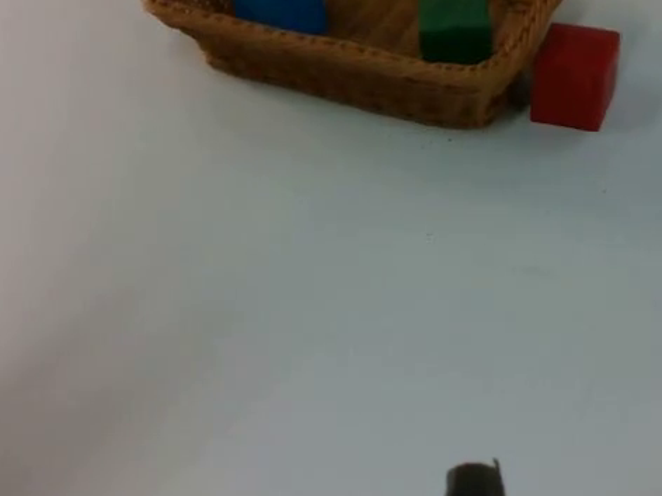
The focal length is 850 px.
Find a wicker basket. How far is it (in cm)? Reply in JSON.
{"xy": [365, 63], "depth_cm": 55.9}
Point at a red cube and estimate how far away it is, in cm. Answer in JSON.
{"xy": [574, 70], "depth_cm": 56.1}
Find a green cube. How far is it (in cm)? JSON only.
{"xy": [456, 21], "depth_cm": 57.4}
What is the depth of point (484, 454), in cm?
43.6
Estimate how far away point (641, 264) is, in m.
0.512
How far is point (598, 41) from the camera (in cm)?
57.6
